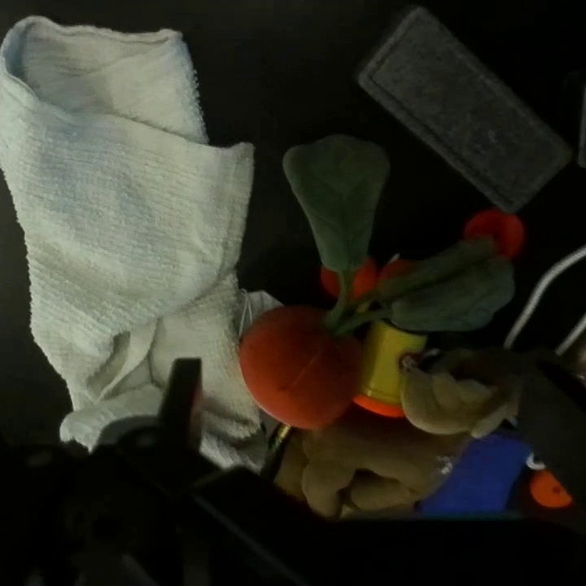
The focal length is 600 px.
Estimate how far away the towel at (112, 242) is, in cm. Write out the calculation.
Actual size ~ 13.1 cm
Edges: (26, 246), (241, 237)
Size in the image = sqrt((241 - 26)**2 + (246 - 237)**2) = 215 px
Distance = focal length * actual size / size in the image = 600 * 13.1 / 215 = 36.6 cm
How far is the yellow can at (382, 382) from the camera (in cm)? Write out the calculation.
Actual size ~ 5.6 cm
Edges: (374, 412), (398, 330)
Size in the image = sqrt((398 - 374)**2 + (412 - 330)**2) = 85 px
Distance = focal length * actual size / size in the image = 600 * 5.6 / 85 = 39.5 cm
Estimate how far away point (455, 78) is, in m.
0.324
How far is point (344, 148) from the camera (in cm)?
34.3
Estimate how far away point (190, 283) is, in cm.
37.5
